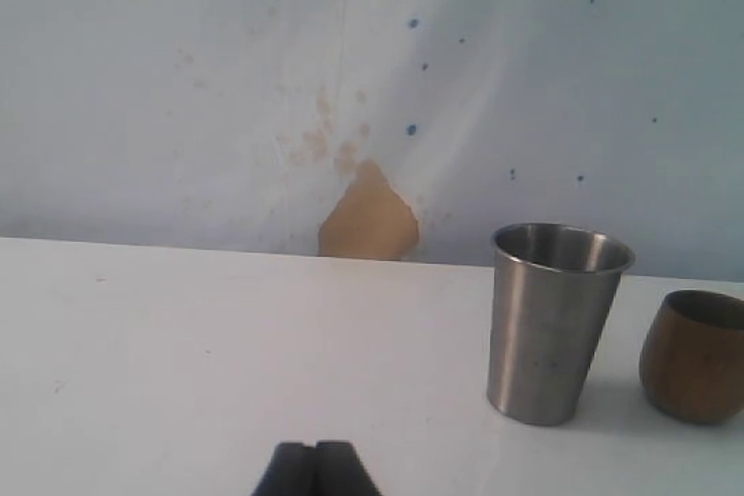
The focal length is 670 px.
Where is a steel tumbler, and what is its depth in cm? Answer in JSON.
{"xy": [555, 323], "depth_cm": 43.7}
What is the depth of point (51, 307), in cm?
63.3
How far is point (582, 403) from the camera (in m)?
0.508
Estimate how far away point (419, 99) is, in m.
0.728
